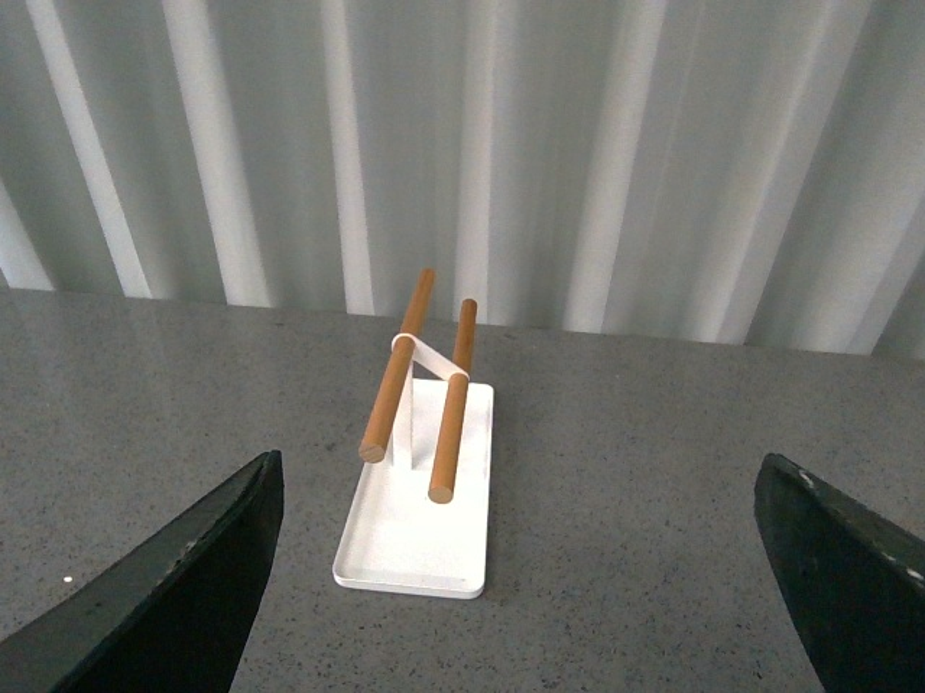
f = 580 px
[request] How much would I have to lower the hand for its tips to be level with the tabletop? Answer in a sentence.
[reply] The tool tip's height over the tabletop is 10.8 inches.
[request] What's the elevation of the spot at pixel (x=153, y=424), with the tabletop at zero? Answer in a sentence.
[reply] Measured up from the tabletop, the spot at pixel (x=153, y=424) is at 0.0 inches.
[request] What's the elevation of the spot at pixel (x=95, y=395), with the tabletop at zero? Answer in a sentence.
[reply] The spot at pixel (x=95, y=395) is 0.0 inches above the tabletop.
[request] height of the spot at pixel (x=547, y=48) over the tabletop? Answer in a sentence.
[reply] Measured up from the tabletop, the spot at pixel (x=547, y=48) is at 12.4 inches.
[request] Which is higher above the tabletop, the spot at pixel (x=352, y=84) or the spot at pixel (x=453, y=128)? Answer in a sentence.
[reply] Of the spot at pixel (x=352, y=84) and the spot at pixel (x=453, y=128), the spot at pixel (x=352, y=84) is higher.
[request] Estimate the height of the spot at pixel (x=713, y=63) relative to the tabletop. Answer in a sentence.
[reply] Measured up from the tabletop, the spot at pixel (x=713, y=63) is at 12.2 inches.
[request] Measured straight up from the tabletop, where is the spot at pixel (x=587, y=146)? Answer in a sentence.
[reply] Relative to the tabletop, the height of the spot at pixel (x=587, y=146) is 8.8 inches.
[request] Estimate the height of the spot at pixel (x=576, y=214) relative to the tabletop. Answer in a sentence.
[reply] Measured up from the tabletop, the spot at pixel (x=576, y=214) is at 5.8 inches.
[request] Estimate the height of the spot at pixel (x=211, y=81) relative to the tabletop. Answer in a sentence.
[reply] Measured up from the tabletop, the spot at pixel (x=211, y=81) is at 10.6 inches.
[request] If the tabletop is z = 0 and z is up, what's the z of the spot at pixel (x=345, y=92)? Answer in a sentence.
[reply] The spot at pixel (x=345, y=92) is 10.5 inches above the tabletop.
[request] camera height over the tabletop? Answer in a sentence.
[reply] The lens's height over the tabletop is 13.6 inches.
